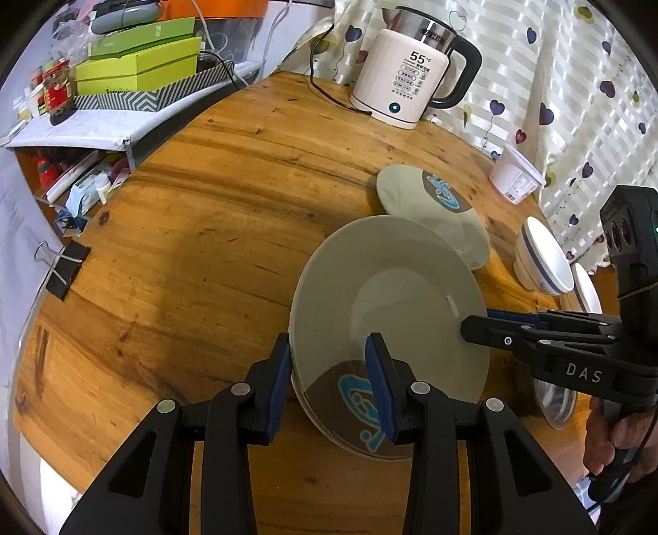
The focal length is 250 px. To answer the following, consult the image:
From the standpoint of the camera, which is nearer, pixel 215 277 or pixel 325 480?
pixel 325 480

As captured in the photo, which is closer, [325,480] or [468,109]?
[325,480]

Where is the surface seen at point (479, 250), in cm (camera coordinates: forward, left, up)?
(24.0, -16.7, 2.8)

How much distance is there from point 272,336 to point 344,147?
25.1 centimetres

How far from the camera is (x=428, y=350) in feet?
0.491

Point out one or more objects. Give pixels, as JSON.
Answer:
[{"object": "cluttered shelf", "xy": [82, 127]}]

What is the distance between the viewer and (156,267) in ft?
0.496

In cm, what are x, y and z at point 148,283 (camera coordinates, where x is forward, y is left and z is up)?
(14.3, 12.3, -0.5)

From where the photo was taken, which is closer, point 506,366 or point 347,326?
point 347,326

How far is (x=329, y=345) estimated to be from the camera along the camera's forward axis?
0.123 m

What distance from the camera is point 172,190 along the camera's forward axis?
188 mm

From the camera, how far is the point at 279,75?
0.424m

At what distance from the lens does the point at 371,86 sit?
1.152ft

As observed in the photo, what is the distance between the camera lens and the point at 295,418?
130 mm

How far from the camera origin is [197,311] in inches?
5.74

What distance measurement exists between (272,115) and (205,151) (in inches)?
4.97

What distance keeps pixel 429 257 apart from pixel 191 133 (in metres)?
0.290

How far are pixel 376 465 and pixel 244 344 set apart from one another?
0.115 m
